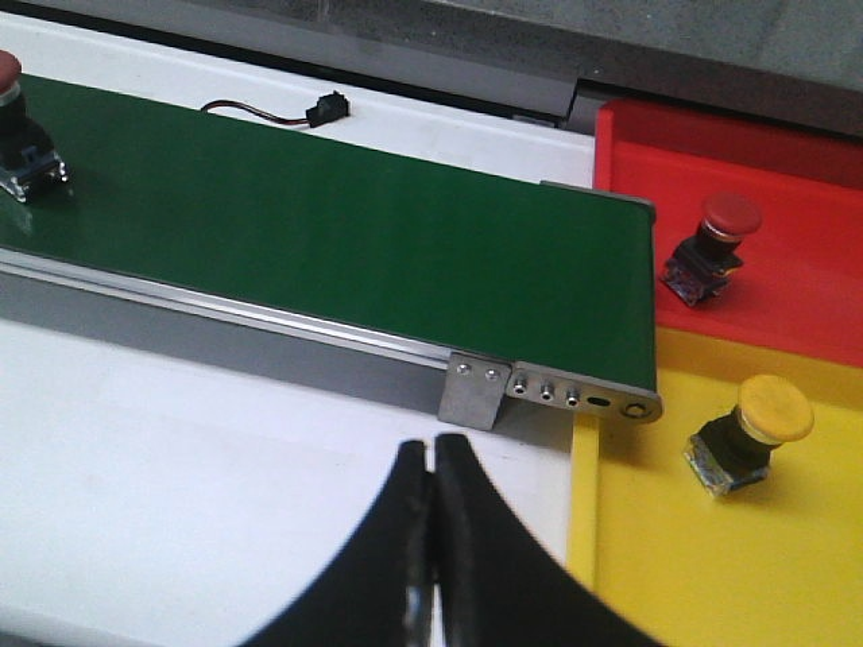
Operator: Where would the yellow tray located at (757, 565) land, top or bottom, once the image is given a quarter-turn counterclockwise?
Robot: top
Operator: Which side edge of the image, left or right, would the red button located at (732, 214) reach if pushed sideways along the longest route out?
Robot: left
